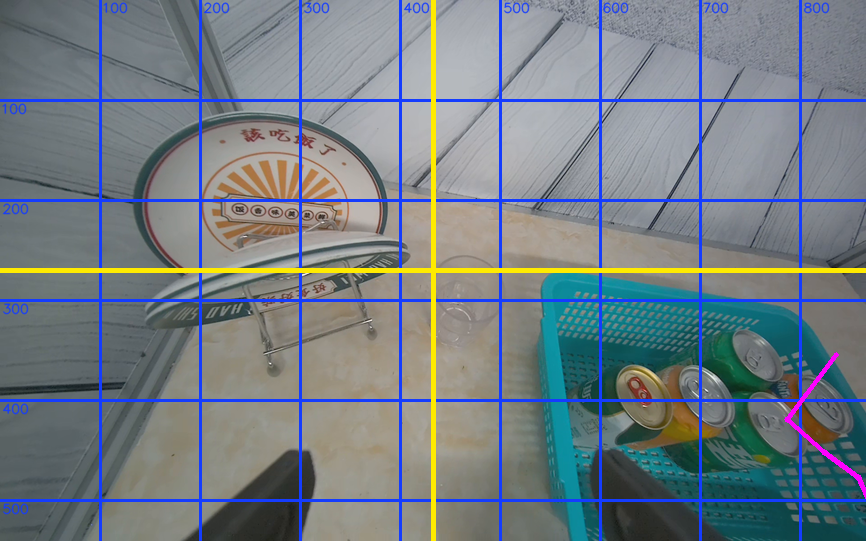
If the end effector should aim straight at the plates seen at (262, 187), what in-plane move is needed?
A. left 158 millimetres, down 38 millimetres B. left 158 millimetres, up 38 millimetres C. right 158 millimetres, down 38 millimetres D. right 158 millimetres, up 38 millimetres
B
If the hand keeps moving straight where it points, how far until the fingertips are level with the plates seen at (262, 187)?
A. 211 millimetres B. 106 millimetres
A
